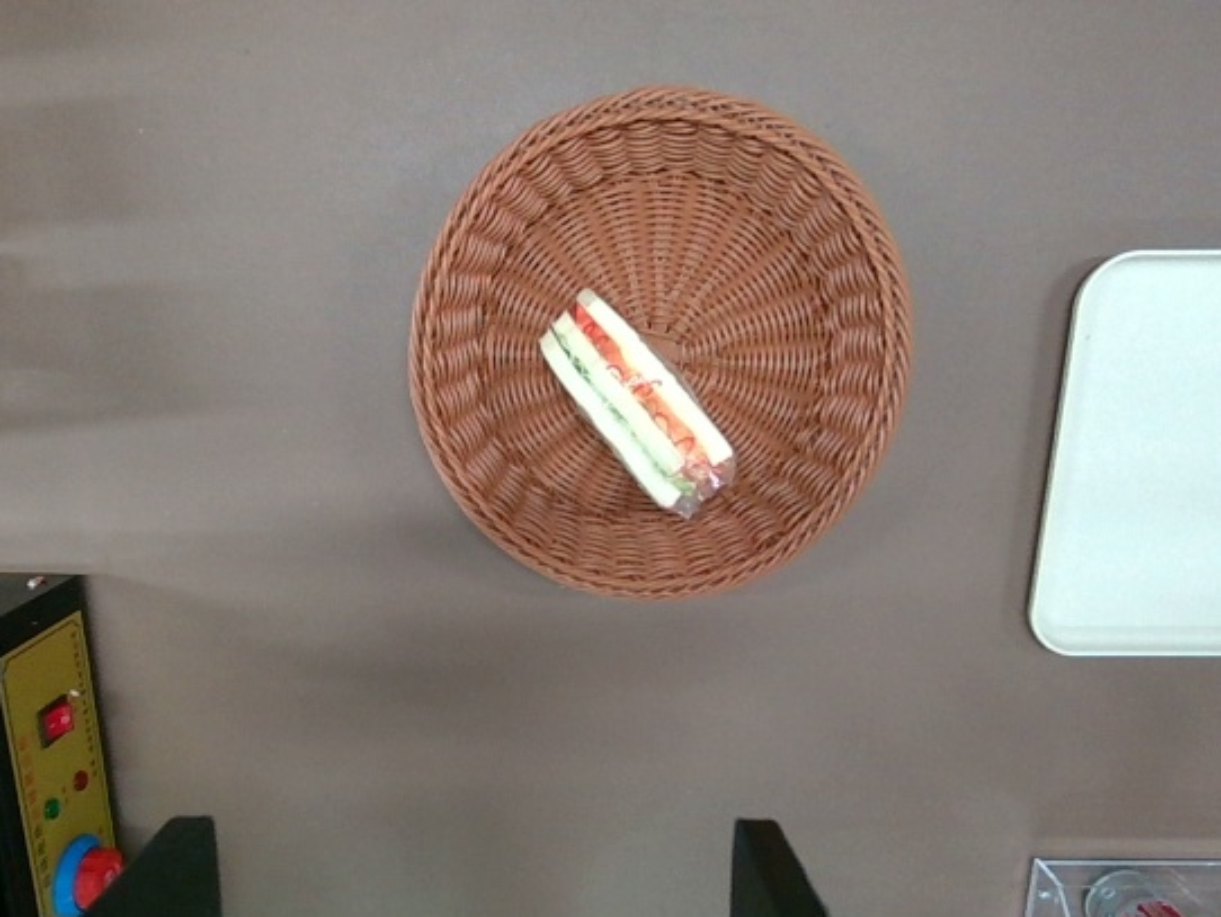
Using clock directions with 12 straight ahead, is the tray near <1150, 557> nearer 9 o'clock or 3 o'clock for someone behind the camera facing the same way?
3 o'clock
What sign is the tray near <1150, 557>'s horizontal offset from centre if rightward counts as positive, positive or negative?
positive
